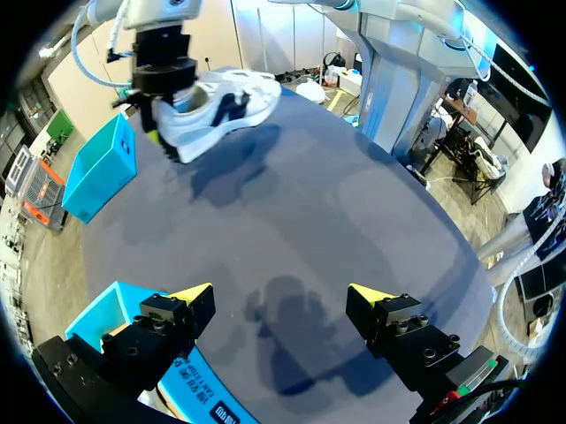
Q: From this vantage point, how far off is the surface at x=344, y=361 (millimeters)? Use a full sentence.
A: The range from the camera to the surface at x=344, y=361 is 240 mm.
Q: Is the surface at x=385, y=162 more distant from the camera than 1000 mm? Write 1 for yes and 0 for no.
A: 0
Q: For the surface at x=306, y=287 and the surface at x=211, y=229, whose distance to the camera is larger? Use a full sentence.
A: Out of the surface at x=306, y=287 and the surface at x=211, y=229, the one further from the camera is the surface at x=211, y=229.
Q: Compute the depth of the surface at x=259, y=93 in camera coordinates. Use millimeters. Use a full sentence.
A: In this image, the depth of the surface at x=259, y=93 is roughly 319 mm.
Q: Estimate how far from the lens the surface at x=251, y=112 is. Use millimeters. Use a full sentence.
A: The camera depth at the surface at x=251, y=112 is 326 mm.
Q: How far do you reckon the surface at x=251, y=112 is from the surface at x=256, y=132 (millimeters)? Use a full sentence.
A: The direct distance between the surface at x=251, y=112 and the surface at x=256, y=132 works out to 176 mm.
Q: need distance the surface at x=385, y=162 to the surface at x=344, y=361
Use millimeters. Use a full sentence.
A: The straight-line distance between the surface at x=385, y=162 and the surface at x=344, y=361 is 467 mm.
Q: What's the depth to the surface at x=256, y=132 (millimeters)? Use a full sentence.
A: The camera is separated from the surface at x=256, y=132 by 497 mm.
